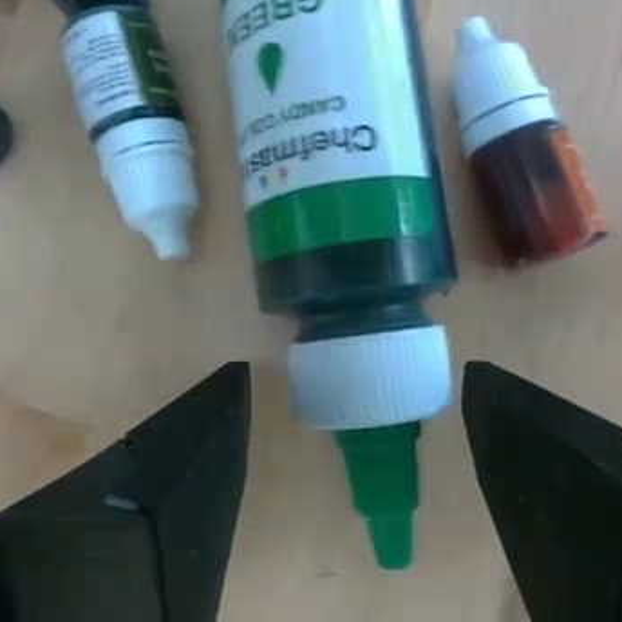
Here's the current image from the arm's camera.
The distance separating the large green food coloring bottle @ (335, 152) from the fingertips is 1.8 inches.
